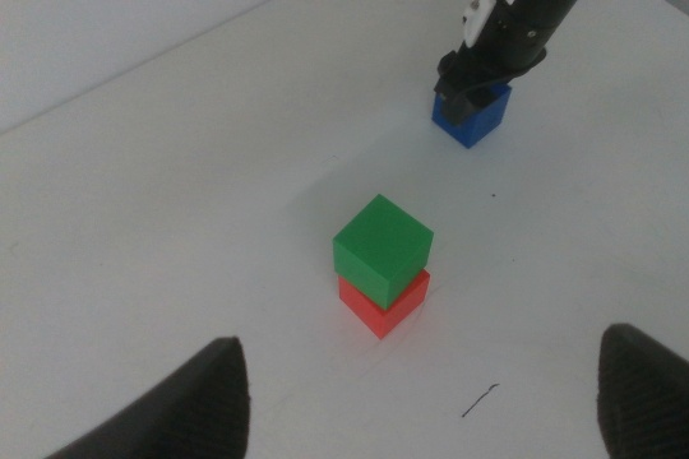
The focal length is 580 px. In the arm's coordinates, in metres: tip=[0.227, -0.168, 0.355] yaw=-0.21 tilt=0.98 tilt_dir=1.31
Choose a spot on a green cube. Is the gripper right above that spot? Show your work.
Green cube: pixel (380, 249)
Where the gripper would land: below the picture
Error right in the picture ≈ -0.009 m
Error up in the picture ≈ 0.160 m
Picture right, in the arm's axes = (cos(yaw), sin(yaw)) = (cos(-0.21), sin(-0.21)) = (0.978, -0.208)
Picture up, in the arm's axes = (-sin(yaw), cos(yaw)) = (0.208, 0.978)
Move = error right · picture right + error up · picture up = -0.009 · (0.978, -0.208) + 0.160 · (0.208, 0.978) = (0.024, 0.158) m
Goal = tip + move = (0.227, -0.168) + (0.024, 0.158) = (0.251, -0.010) m
Distance to move = √(0.024² + 0.158²) = 0.160 m
Lined up (within 0.02 m)? 0.160 ≥ 0.02, so no
